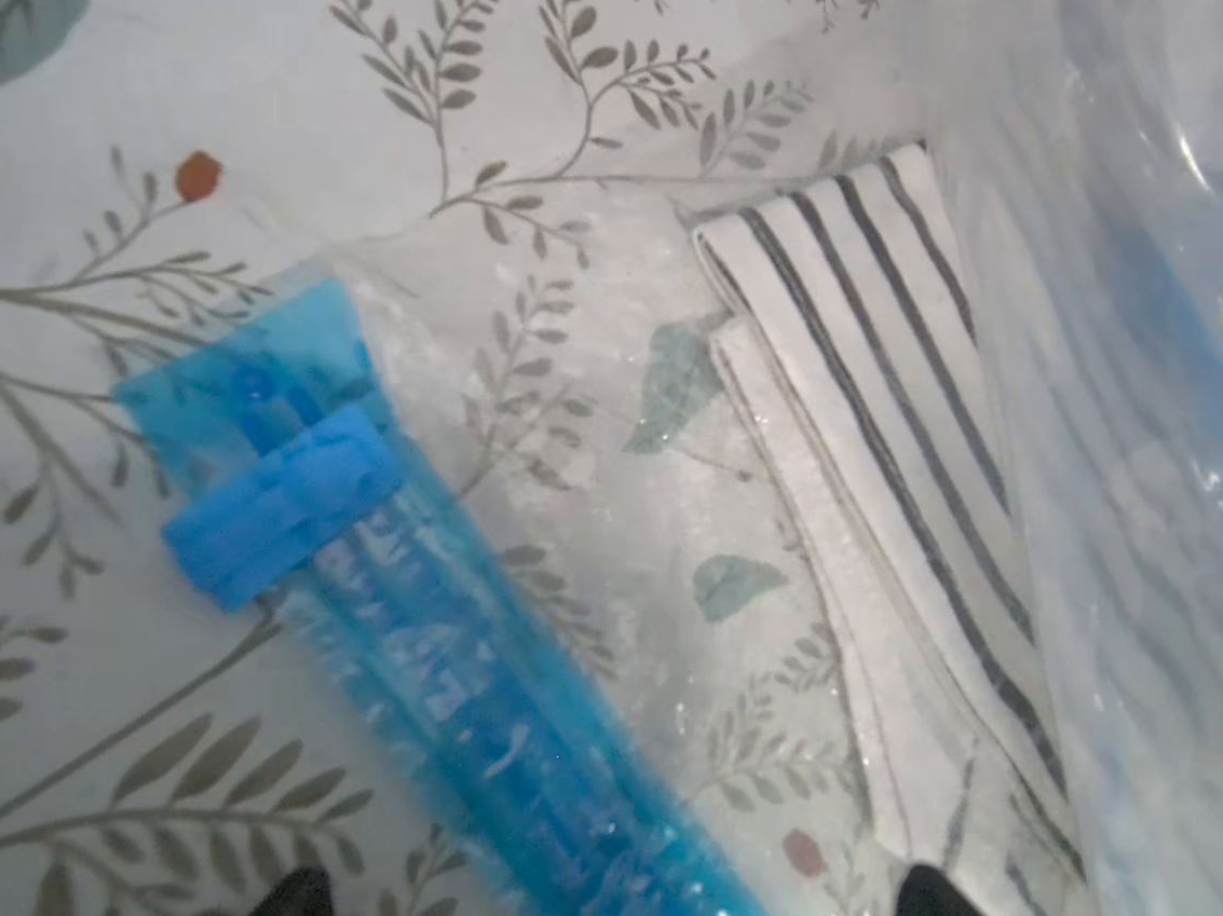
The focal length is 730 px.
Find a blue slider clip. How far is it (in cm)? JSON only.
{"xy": [285, 503], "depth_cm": 10.1}
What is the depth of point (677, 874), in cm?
12.1
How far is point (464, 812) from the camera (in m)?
0.110
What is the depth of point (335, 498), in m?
0.104
